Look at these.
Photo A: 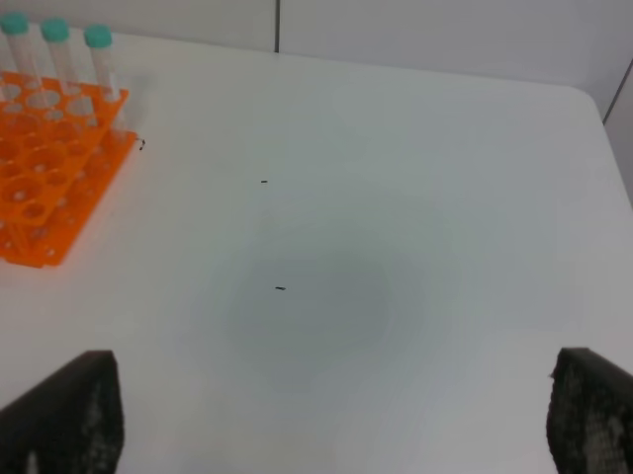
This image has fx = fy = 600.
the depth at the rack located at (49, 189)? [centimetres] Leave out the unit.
45.1
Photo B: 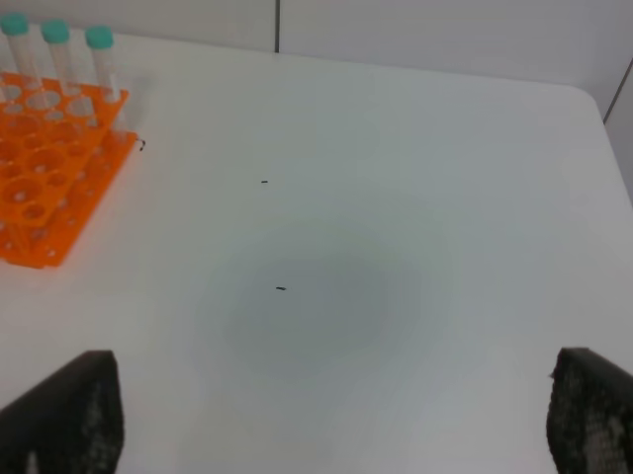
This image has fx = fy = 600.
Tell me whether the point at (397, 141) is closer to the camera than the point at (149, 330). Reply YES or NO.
NO
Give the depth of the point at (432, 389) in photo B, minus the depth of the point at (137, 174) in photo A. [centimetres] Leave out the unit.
-11.6
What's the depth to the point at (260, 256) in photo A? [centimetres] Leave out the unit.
49.1
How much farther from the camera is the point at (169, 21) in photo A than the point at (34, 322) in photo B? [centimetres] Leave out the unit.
24.1
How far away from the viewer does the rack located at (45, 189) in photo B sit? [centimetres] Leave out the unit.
45.0
